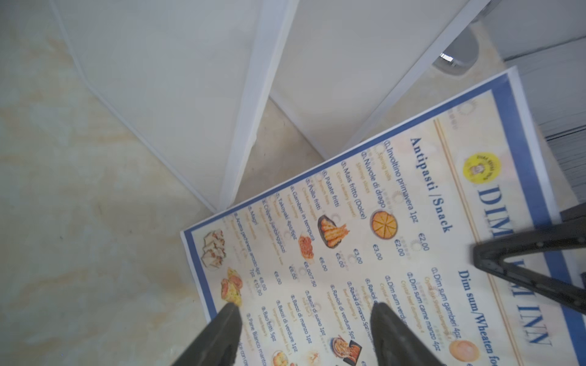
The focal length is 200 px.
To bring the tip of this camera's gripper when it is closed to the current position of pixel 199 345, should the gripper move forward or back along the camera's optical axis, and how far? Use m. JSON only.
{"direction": "back", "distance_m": 0.028}

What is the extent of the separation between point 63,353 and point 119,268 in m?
0.07

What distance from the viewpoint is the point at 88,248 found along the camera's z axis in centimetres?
19.4

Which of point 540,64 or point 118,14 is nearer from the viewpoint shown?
point 118,14

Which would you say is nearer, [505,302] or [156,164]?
[505,302]

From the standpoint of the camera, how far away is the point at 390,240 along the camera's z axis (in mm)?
153

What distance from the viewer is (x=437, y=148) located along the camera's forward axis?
13.5 centimetres

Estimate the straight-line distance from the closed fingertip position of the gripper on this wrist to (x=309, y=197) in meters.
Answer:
0.09

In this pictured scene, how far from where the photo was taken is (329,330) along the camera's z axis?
177 mm

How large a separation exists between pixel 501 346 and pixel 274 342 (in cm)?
17.6

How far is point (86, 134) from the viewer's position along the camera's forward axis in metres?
0.21

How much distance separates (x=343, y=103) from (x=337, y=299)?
0.19m

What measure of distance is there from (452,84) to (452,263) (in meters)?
0.44

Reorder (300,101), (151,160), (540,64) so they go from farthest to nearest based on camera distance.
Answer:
1. (540,64)
2. (300,101)
3. (151,160)

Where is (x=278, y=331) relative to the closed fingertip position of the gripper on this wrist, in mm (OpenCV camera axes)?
(-21, 70, 97)

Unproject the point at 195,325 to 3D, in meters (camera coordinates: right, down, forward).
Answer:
(-0.103, 0.121, 0.200)

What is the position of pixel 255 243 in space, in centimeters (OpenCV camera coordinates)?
(-4.2, 4.4, 19.1)

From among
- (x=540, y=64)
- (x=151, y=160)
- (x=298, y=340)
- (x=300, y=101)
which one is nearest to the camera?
(x=298, y=340)

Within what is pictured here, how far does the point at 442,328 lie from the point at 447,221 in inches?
3.01

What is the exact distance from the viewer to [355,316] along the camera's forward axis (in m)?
0.17

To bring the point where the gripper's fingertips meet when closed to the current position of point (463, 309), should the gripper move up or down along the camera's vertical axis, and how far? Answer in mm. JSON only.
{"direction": "down", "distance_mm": 26}

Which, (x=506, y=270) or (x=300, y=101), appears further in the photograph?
(x=300, y=101)

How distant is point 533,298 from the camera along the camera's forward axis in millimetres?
129

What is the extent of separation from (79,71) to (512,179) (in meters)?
0.37

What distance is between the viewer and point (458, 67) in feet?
1.37

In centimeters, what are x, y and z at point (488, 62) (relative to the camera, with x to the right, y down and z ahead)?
(45.3, -29.8, 49.0)

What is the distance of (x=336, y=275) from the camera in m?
0.17
